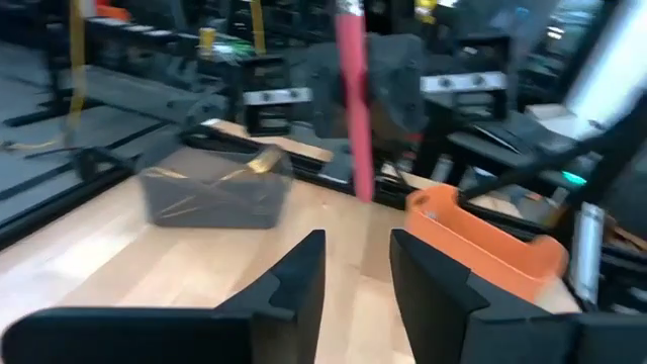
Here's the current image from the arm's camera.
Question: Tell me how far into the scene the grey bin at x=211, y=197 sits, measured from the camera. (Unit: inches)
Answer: 17.0 inches

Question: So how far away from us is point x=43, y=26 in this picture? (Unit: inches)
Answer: 82.9 inches

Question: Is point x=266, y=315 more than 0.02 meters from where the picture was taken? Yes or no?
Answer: yes

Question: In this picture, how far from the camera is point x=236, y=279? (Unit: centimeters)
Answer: 38.3 centimeters

